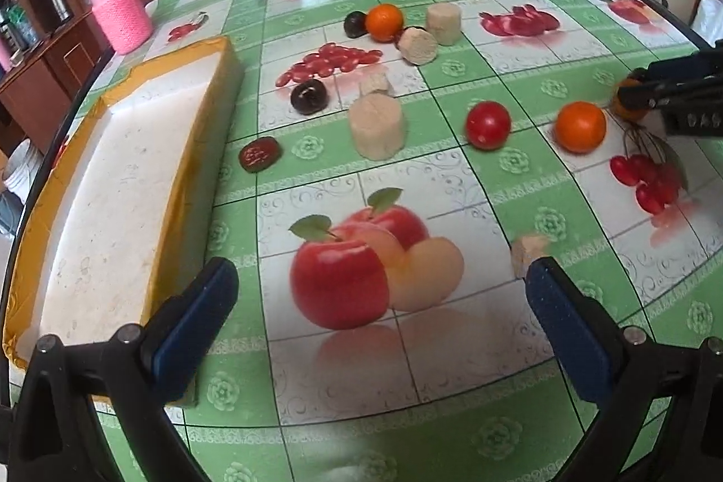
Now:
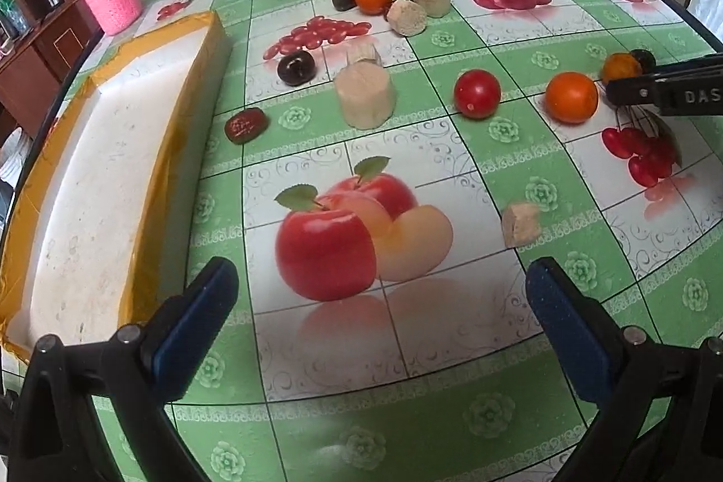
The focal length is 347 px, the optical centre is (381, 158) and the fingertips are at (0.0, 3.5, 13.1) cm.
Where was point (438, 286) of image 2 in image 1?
[449, 316]
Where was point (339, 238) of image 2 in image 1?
[353, 268]
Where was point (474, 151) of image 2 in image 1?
[484, 183]
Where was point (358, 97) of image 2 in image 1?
[371, 130]
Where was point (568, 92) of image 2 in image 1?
[576, 121]
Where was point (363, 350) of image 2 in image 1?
[376, 377]
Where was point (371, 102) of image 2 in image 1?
[383, 135]
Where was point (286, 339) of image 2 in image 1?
[301, 365]
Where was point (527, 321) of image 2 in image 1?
[535, 348]
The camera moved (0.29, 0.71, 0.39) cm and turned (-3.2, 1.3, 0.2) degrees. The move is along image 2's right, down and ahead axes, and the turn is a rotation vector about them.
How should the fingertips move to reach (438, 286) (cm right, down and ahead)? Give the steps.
Same point in image 1: (449, 316)
Lens distortion: too large to triangulate
Estimated depth ≈ 15.3 cm
Right of the camera ≈ 2.7 cm
Down from the camera ≈ 6.0 cm
From the fingertips = (right, down, depth) − fingertips = (2.7, 6.0, 15.3) − (0.0, 3.5, 13.1) = (2.7, 2.5, 2.2) cm
Between the fingers? no
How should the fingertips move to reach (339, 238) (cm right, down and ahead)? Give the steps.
Same point in image 1: (353, 268)
Lens distortion: small
Without the rotation = (353, 268) rotated by (3.2, -1.3, -0.2) degrees = (346, 247)
Shift in y = 247 − 238 = 9 px, too small to triangulate
Estimated depth ≈ 17.3 cm
Right of the camera = (x − centre x) × depth / focal length = (339 − 381) × 17.3 / 347 = -2.1 cm
Down from the camera = (y − centre y) × depth / focal length = (238 − 158) × 17.3 / 347 = 4.0 cm
From the fingertips = (right, down, depth) − fingertips = (-2.1, 4.0, 17.3) − (0.0, 3.5, 13.1) = (-2.1, 0.5, 4.2) cm
Between the fingers? no
